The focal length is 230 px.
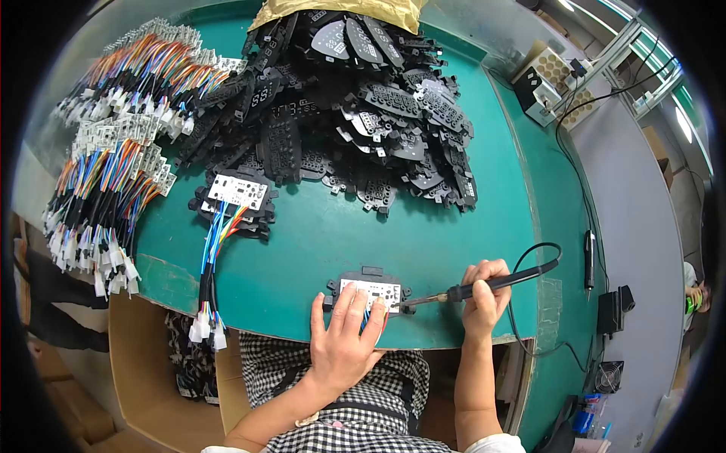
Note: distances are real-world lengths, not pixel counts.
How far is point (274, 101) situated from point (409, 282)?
1.164ft

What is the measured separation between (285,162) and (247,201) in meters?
0.084

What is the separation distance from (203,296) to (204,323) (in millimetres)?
35

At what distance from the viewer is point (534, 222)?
1.465 feet

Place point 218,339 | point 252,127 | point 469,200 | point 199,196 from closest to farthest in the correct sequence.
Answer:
point 218,339, point 199,196, point 252,127, point 469,200

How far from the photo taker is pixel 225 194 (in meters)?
0.266

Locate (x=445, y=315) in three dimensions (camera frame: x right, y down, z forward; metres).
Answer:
(0.120, 0.121, 0.323)

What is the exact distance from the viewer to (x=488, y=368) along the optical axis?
0.275m

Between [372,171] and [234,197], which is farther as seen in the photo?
[372,171]

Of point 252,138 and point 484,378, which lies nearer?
point 484,378

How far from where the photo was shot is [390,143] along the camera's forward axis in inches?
11.88

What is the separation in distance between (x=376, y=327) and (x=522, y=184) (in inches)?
18.99

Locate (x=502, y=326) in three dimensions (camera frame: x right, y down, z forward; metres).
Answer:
(0.245, 0.164, 0.342)

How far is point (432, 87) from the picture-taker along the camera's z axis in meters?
0.346

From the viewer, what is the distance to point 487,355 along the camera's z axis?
0.272 m

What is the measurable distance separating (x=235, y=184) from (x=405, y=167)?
0.834ft

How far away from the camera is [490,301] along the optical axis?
22.6cm

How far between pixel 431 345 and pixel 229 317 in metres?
0.285

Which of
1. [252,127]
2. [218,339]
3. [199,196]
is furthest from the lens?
[252,127]

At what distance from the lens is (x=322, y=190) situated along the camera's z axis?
1.094 ft

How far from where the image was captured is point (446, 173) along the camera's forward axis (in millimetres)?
368

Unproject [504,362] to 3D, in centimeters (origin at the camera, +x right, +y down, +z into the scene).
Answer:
(54.4, 49.8, 68.9)

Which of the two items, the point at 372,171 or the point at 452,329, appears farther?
the point at 372,171
